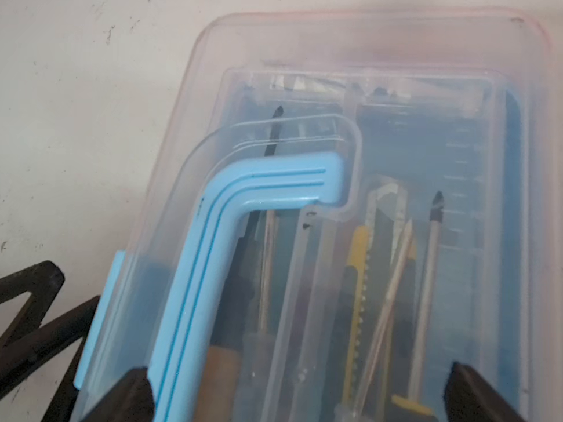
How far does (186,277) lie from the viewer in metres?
0.14

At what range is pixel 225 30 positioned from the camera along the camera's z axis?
0.33 meters

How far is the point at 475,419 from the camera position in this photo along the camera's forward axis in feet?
0.27

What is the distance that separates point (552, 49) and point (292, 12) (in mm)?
194

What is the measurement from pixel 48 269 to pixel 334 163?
165 millimetres

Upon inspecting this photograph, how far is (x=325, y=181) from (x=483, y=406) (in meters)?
0.07

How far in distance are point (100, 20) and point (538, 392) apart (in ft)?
1.47

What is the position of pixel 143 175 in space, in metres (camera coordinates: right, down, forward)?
(-0.109, -0.028, 0.312)

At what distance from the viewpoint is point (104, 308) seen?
0.558 feet

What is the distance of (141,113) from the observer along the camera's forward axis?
1.085 ft

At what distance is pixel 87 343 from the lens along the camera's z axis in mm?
170

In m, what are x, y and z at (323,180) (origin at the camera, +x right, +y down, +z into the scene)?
(0.014, -0.010, 0.133)

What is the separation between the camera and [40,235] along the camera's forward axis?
0.32 m

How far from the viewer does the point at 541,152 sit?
0.23m

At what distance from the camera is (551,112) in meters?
0.23

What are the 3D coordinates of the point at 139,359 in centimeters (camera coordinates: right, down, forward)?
(-6.1, 5.9, 17.9)

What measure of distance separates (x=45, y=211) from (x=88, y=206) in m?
0.04
